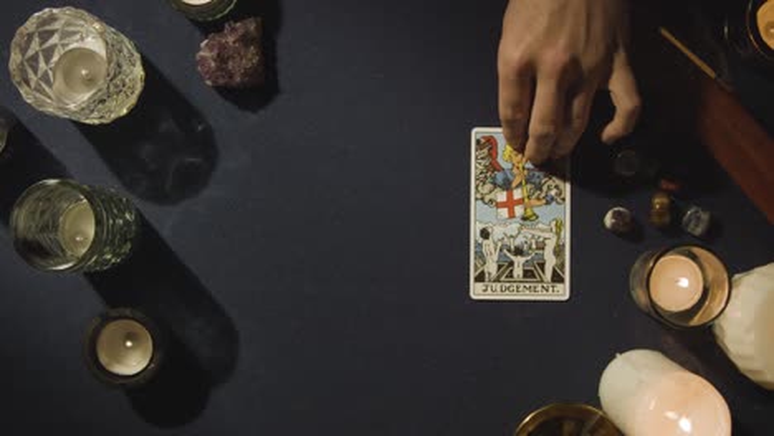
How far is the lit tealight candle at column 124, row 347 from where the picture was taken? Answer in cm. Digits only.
66.8

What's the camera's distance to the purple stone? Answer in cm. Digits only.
66.6

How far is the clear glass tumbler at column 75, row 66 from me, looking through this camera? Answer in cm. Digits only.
66.4

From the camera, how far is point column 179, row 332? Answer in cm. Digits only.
67.7

